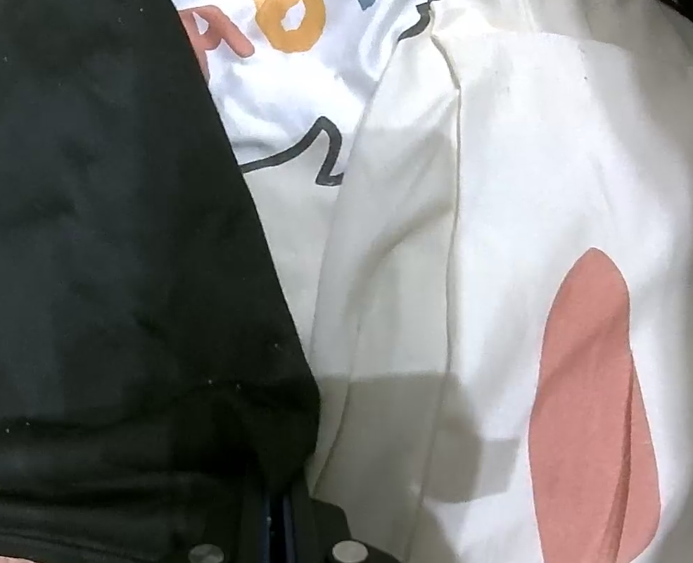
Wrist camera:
Question: Find the distance between point <232, 417> and the camera.
Answer: 11.5 centimeters

Question: Depth comparison between point <426, 376> and point <152, 120>: which is farther?
Answer: point <152, 120>

Question: If you measured straight from point <152, 120> to point <511, 141> with a ruler, what would you get?
Answer: 12.8 centimeters

Question: For point <450, 493> and point <233, 270>, which is farther from the camera?
Answer: point <233, 270>

Question: Looking at this photo, what's the depth of point <511, 141>?
Answer: 13.9 centimeters

Question: Kindly provide the distance between point <426, 376> and point <395, 148>.
Answer: 7.4 centimeters

Question: Camera-to-point <395, 148> range?
Answer: 14.1 centimeters

